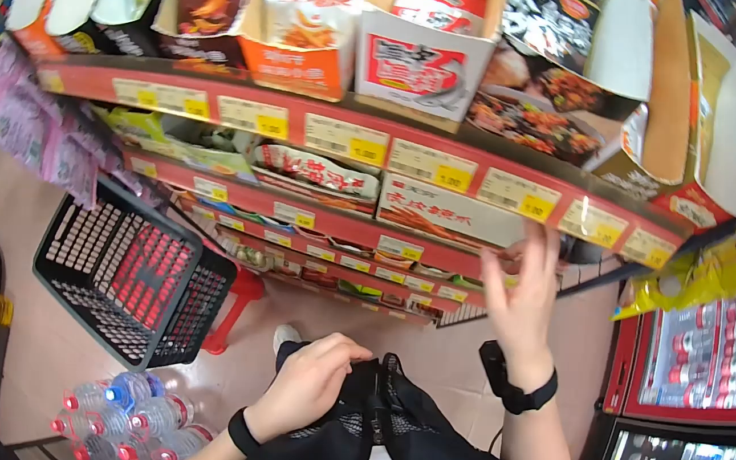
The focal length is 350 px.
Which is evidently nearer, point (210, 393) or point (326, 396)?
point (326, 396)

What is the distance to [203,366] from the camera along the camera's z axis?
1220 mm

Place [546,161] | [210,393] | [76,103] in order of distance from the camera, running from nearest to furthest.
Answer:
[546,161], [76,103], [210,393]

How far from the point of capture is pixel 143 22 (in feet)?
0.596

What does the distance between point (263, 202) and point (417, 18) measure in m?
0.342

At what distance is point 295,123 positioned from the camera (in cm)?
24.7

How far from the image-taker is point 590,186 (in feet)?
0.722

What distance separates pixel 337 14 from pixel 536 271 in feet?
0.827

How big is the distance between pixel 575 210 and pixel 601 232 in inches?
1.40

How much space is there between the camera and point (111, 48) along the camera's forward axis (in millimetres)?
214

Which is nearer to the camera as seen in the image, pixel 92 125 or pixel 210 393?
pixel 92 125

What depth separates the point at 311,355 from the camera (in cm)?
32.4

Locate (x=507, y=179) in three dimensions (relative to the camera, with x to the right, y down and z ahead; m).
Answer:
(0.099, -0.035, 0.235)

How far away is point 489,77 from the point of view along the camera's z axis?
0.177 meters

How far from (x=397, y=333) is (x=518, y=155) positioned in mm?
1226

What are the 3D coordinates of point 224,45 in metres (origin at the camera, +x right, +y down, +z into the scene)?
(-0.094, -0.123, 0.197)

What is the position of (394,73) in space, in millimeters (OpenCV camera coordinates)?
(16, -89, 187)

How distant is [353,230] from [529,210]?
27.3cm

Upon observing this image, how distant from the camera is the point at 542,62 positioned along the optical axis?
14.4 centimetres

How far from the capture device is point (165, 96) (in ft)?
0.829

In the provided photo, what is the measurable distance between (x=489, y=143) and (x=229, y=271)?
0.812m

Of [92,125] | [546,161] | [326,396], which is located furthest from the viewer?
[92,125]
